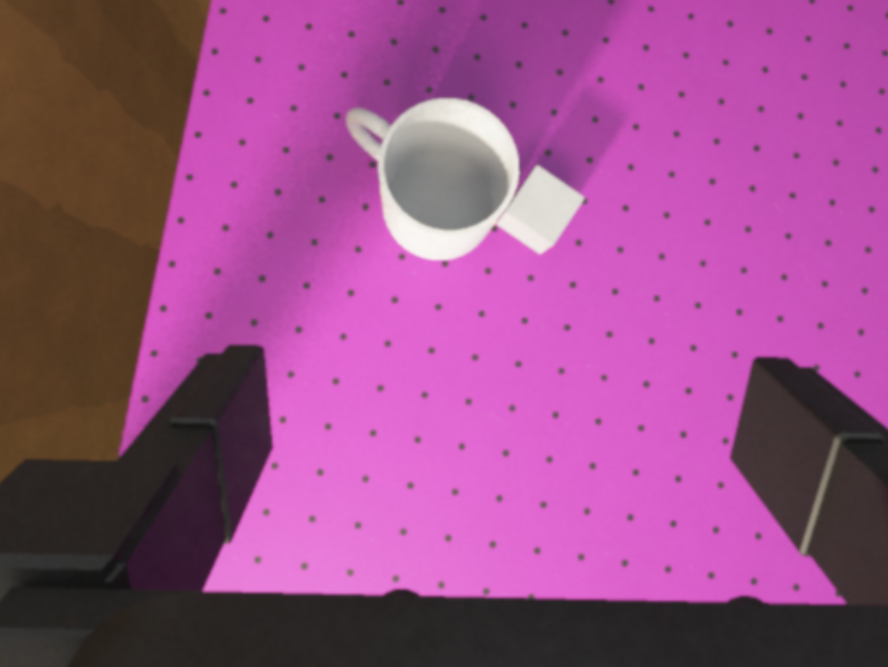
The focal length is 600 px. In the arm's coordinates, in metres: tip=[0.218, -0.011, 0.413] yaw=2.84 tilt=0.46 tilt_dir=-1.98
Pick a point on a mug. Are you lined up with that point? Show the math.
Mug: pixel (440, 173)
Going straight down, the gripper lands at: (428, 366)
Gap right in the image ≈ 0.005 m
Gap up in the image ≈ 0.145 m
Image right, in the arm's axes = (cos(yaw), sin(yaw)) = (cos(2.84), sin(2.84)) = (-0.955, 0.297)
Image up, in the arm's axes = (-sin(yaw), cos(yaw)) = (-0.297, -0.955)
Move = gap right · image right + gap up · image up = 0.005 · (-0.955, 0.297) + 0.145 · (-0.297, -0.955) = (-0.048, -0.137) m
Target = tip + move = (0.218, -0.011) + (-0.048, -0.137) = (0.170, -0.148) m
Distance to move = √((-0.048)² + (-0.137)²) = 0.145 m
Lined up (within 0.02 m)? 0.145 ≥ 0.02, so no
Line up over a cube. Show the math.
Cube: pixel (541, 210)
Going straight down, the gripper lands at: (428, 366)
Gap right in the image ≈ 0.073 m
Gap up in the image ≈ 0.111 m
Image right, in the arm's axes = (cos(yaw), sin(yaw)) = (cos(2.84), sin(2.84)) = (-0.955, 0.297)
Image up, in the arm's axes = (-sin(yaw), cos(yaw)) = (-0.297, -0.955)
Move = gap right · image right + gap up · image up = 0.073 · (-0.955, 0.297) + 0.111 · (-0.297, -0.955) = (-0.103, -0.084) m
Target = tip + move = (0.218, -0.011) + (-0.103, -0.084) = (0.115, -0.095) m
Distance to move = √((-0.103)² + (-0.084)²) = 0.133 m
Already lined up (within 0.02 m)? 0.133 ≥ 0.02, so no
